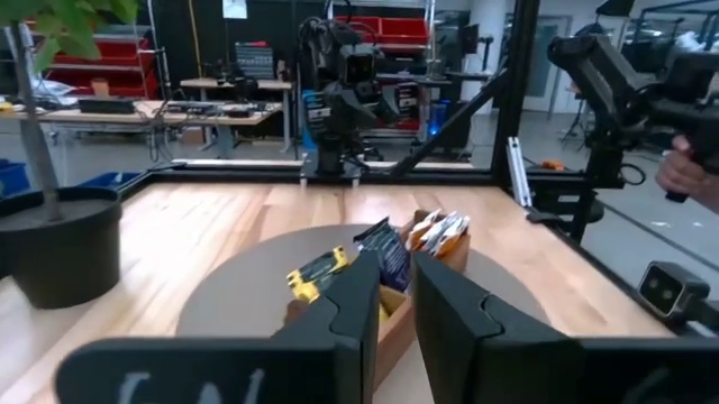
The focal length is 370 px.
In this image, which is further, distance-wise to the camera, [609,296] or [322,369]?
[609,296]

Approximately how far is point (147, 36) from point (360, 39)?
4.58m

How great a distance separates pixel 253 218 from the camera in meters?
0.59

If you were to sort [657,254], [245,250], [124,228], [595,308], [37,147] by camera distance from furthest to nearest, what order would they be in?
[657,254] → [124,228] → [245,250] → [595,308] → [37,147]

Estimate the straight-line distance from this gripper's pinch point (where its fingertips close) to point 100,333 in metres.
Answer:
0.36

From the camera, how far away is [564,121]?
4.90 m

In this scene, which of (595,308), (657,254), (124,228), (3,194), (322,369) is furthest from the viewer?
(3,194)

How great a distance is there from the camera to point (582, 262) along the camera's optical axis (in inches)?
19.42

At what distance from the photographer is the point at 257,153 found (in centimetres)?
362.5

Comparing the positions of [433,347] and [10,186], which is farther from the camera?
[10,186]

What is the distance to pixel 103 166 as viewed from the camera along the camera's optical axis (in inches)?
122.30

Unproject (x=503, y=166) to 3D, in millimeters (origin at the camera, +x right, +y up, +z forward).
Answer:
(296, 81, 761)

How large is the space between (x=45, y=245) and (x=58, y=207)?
0.06m

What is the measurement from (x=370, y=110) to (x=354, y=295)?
1.439 ft

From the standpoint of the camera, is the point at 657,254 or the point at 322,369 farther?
the point at 657,254

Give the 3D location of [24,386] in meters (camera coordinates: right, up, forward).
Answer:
(-0.263, -0.141, 0.281)

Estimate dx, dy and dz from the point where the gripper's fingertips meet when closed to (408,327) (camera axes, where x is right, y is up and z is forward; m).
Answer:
(0.030, -0.087, 0.207)

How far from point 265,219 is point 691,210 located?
3.89 metres

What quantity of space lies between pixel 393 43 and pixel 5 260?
14.308 ft

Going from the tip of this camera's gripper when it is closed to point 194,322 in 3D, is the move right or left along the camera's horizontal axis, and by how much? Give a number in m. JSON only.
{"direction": "left", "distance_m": 0.174}

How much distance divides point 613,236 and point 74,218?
3.04 metres

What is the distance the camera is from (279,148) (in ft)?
12.57

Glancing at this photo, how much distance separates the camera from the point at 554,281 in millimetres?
445

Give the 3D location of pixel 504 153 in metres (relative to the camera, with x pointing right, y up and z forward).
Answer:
(0.295, 0.108, 0.752)

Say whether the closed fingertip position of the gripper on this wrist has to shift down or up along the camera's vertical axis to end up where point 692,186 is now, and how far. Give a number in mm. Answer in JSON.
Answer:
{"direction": "up", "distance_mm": 43}

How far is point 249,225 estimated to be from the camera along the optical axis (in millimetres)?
567

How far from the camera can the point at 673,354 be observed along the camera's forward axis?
0.114 feet
